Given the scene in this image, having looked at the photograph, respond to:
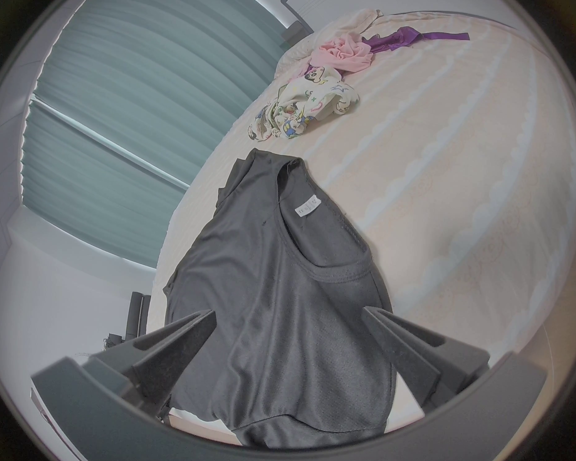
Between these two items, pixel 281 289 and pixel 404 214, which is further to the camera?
pixel 281 289

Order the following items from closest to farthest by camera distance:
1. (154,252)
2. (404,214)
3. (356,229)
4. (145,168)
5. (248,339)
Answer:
(404,214) → (356,229) → (248,339) → (145,168) → (154,252)

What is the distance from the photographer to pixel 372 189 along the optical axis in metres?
0.150

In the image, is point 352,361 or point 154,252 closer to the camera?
point 352,361

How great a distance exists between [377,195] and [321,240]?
2.85 inches

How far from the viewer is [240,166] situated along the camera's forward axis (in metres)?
0.374

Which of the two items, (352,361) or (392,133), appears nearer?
(352,361)

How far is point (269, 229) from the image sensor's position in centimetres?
22.4

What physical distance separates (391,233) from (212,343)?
11.23 inches

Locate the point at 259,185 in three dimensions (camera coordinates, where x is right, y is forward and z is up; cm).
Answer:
(-5.1, 28.4, 8.2)

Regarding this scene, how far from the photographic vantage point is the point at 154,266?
208.6 centimetres

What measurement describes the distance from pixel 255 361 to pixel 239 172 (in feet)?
1.159

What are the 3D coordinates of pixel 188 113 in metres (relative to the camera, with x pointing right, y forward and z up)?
(-0.878, 1.081, 1.043)

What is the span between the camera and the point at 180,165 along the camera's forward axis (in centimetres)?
136.4

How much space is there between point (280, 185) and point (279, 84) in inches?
31.60

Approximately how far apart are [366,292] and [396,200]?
0.086 metres

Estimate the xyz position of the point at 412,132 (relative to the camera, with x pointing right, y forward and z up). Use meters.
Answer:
(0.142, 0.136, 0.111)

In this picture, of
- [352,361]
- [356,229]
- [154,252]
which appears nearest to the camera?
[352,361]

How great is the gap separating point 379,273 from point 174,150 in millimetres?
1813

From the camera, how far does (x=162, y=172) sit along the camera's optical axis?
4.324ft

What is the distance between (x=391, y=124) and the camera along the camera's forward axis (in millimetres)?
158

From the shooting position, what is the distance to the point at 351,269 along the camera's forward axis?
13.3 centimetres

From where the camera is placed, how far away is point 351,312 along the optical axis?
0.382 ft
